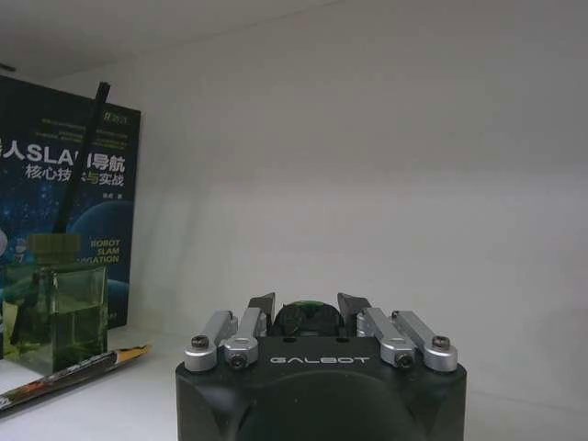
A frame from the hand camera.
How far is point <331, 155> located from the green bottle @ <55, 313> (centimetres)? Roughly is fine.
Estimated: 26 centimetres.

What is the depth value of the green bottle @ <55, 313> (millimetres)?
It's 287 millimetres away.

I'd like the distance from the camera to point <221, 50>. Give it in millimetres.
I'd say 371 millimetres.

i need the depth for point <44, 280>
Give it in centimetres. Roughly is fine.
29 centimetres, roughly.

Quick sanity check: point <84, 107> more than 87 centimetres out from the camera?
No.

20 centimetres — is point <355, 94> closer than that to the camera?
No.

